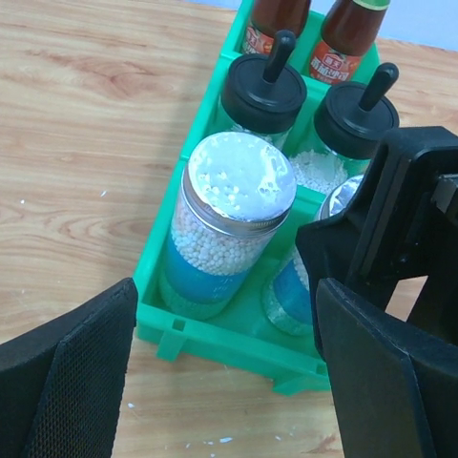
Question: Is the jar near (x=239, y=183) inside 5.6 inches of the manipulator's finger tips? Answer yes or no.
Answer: Yes.

